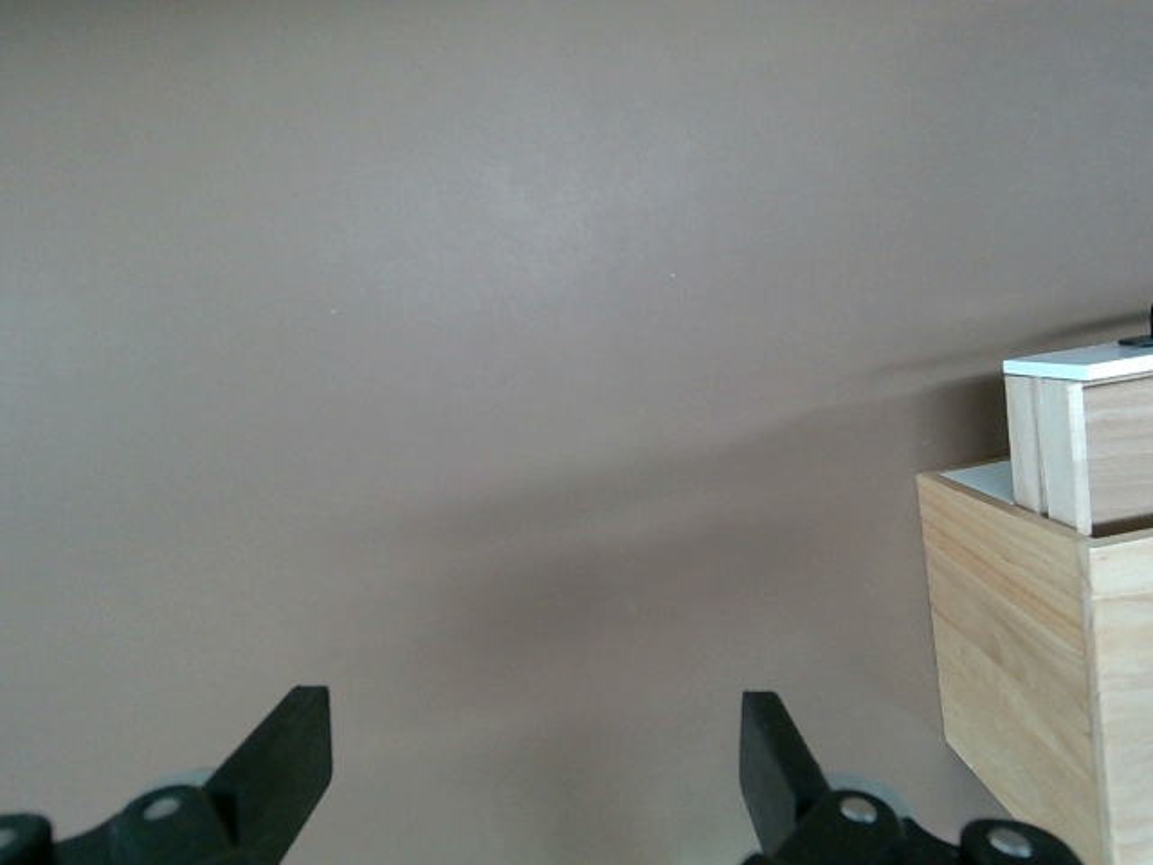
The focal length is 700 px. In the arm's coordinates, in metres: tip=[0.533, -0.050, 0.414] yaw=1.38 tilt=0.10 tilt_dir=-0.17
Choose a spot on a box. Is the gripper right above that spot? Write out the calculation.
Box: pixel (1042, 604)
Going straight down, the gripper lands at: (568, 418)
Offset right in the image ≈ 0.307 m
Offset up in the image ≈ -0.105 m
Image right, in the arm's axes = (cos(yaw), sin(yaw)) = (cos(1.38), sin(1.38)) = (0.190, 0.982)
Image up, in the arm's axes = (-sin(yaw), cos(yaw)) = (-0.982, 0.190)
Move = offset right × image right + offset up × image up = 0.307 × (0.190, 0.982) + (-0.105) × (-0.982, 0.190) = (0.161, 0.282) m
New position = tip + move = (0.533, -0.050) + (0.161, 0.282) = (0.694, 0.232) m
Length of the move = √(0.161² + 0.282²) = 0.325 m
Lined up (within 0.02 m)? 0.325 ≥ 0.02, so no
